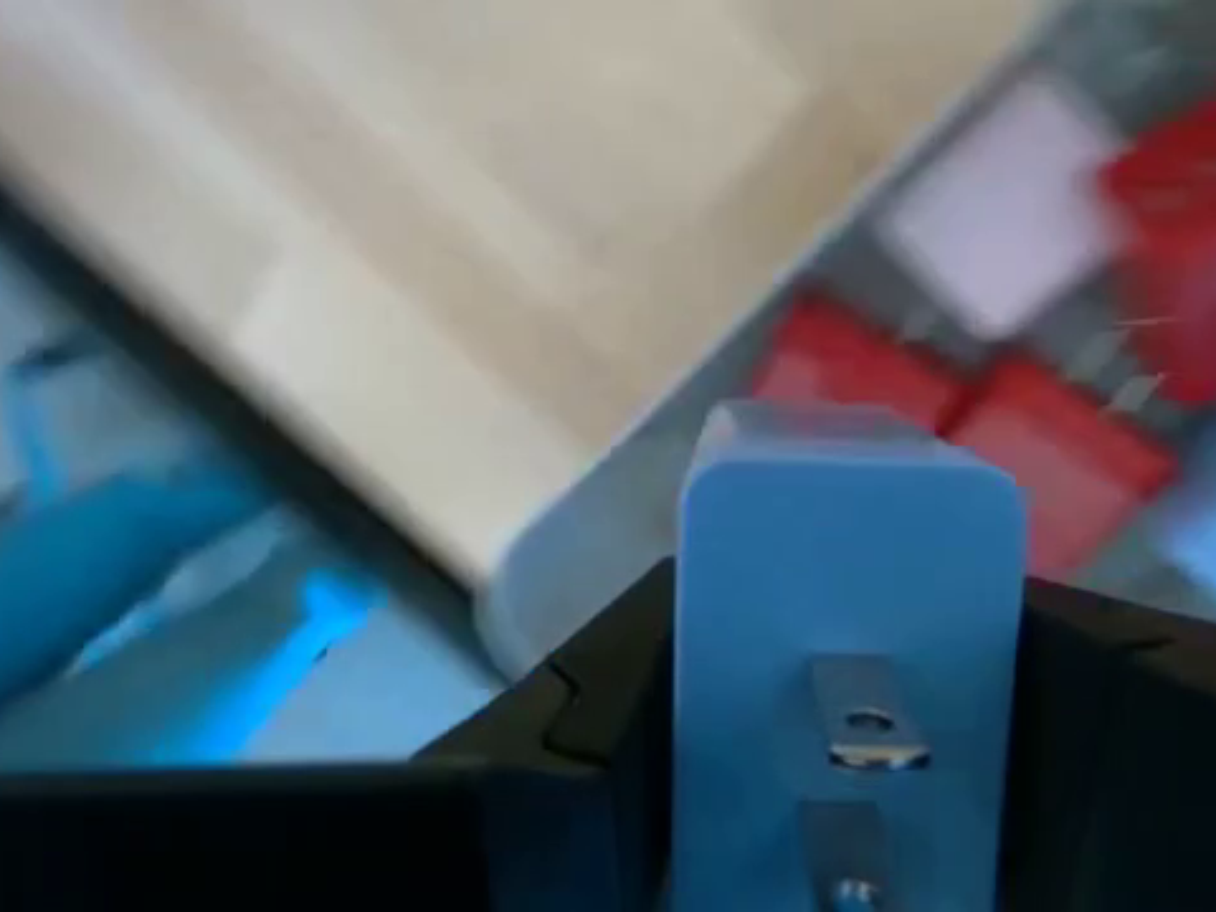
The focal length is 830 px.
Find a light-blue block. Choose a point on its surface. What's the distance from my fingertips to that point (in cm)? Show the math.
Where the fingertips would meet: pixel (808, 593), depth ≈ 10.9 cm
Light-blue block: pixel (852, 637), depth ≈ 7.3 cm
Ahead = object depth − fingertip depth = 7.3 − 10.9 = -3.6 cm
Right of the fingertips ≈ 0.0 cm
Down from the fingertips ≈ -0.2 cm
Total distance = √(ahead² + right² + down²) = √((-3.6)² + 0.0² + (-0.2)²) = 3.6 cm
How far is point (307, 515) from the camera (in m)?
0.284
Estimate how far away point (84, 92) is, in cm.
24.0
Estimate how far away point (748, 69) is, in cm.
19.8
